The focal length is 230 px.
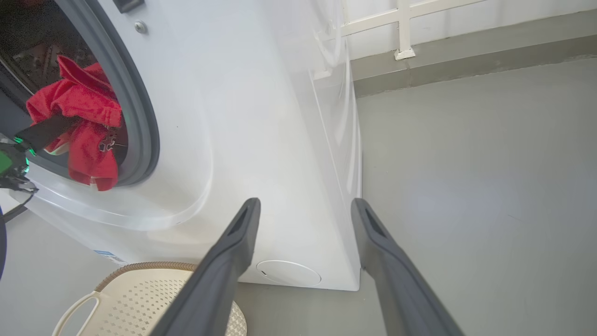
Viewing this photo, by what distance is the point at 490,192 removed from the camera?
427mm

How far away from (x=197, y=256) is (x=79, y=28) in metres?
0.319

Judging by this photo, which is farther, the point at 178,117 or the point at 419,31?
the point at 419,31

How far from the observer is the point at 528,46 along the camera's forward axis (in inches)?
24.21

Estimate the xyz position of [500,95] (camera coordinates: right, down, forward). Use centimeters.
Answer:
(55.2, -19.3, 60.4)

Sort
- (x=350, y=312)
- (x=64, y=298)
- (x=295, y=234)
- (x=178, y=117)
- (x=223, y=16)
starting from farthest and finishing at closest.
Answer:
1. (x=64, y=298)
2. (x=350, y=312)
3. (x=295, y=234)
4. (x=178, y=117)
5. (x=223, y=16)

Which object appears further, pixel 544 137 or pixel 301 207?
pixel 544 137

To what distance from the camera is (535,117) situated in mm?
514

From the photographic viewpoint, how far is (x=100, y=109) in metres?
0.223

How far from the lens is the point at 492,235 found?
1.228ft

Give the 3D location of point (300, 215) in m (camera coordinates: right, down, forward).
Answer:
(0.003, 0.049, 0.229)

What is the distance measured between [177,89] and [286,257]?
0.236 m

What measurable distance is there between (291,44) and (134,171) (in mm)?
233

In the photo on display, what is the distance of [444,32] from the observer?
30.83 inches

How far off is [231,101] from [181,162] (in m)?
0.116

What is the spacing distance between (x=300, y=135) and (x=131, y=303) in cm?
48.1

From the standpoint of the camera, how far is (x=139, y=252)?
0.408 m

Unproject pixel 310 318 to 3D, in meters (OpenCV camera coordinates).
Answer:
(0.021, 0.243, 0.360)

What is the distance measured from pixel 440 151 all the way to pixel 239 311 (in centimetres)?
53.5

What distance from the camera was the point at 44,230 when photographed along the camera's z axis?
77.7 cm

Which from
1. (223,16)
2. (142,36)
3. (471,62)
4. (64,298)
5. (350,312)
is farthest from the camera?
(471,62)

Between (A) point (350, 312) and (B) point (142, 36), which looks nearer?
(B) point (142, 36)

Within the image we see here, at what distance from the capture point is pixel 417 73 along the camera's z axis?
2.371 feet
